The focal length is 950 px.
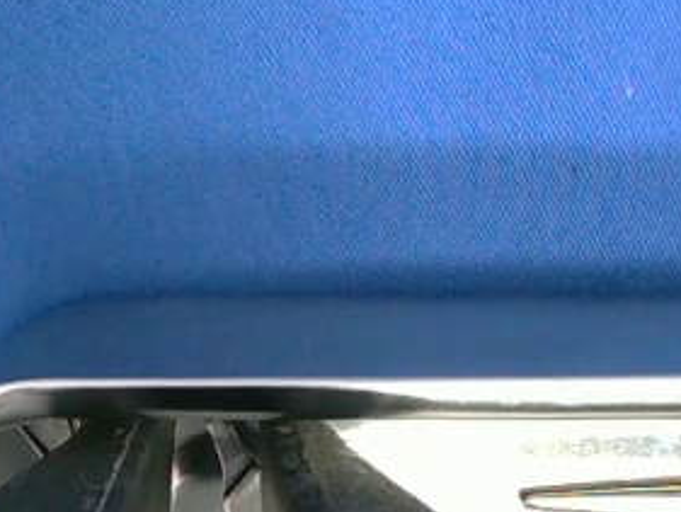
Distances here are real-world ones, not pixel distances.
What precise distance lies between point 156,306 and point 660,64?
80mm

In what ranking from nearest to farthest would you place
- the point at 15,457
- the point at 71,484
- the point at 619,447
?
1. the point at 71,484
2. the point at 15,457
3. the point at 619,447

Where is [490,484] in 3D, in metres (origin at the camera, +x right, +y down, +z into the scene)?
(0.024, 0.037, 0.160)

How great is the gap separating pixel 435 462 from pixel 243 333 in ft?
0.162

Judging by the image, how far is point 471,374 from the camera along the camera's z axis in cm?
10.6

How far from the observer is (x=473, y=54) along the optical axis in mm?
138

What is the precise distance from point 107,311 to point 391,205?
0.146ft

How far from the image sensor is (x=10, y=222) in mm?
136

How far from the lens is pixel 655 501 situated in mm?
165

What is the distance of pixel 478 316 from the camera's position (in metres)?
0.137

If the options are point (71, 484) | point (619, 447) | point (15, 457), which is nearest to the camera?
point (71, 484)

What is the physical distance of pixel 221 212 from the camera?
0.140m

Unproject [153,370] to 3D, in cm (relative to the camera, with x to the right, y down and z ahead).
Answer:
(-2.1, 1.3, 10.6)

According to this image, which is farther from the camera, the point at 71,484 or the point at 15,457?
the point at 15,457

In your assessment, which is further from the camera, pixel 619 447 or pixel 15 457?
pixel 619 447

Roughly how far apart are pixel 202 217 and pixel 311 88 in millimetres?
25

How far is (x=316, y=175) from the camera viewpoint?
0.460 feet

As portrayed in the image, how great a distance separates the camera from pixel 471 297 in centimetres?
15.0

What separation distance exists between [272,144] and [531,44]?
39 mm

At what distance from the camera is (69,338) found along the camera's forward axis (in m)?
0.120

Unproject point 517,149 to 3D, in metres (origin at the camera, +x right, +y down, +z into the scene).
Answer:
(0.025, -0.016, 0.143)

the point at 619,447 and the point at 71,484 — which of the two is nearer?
the point at 71,484

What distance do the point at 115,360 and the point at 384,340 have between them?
34 millimetres
